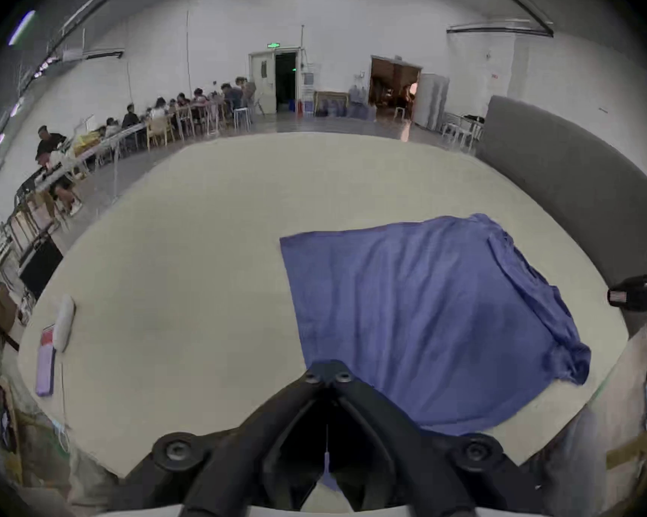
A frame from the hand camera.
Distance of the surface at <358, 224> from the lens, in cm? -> Seen from the camera, the surface at <358, 224> lies at a depth of 44.5cm.
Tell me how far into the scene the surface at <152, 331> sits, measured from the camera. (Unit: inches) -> From the lens, the surface at <152, 331> is about 9.7in away.
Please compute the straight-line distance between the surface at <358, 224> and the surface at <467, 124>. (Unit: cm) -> A straight line from the surface at <358, 224> to the surface at <467, 124> would be 702.7cm long.
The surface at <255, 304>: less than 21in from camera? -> yes
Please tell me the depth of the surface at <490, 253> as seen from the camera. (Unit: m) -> Measured from the camera, the surface at <490, 253> is 0.386m away.
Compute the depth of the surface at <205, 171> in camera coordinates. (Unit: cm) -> Looking through the camera, the surface at <205, 171> is about 69.2cm away.
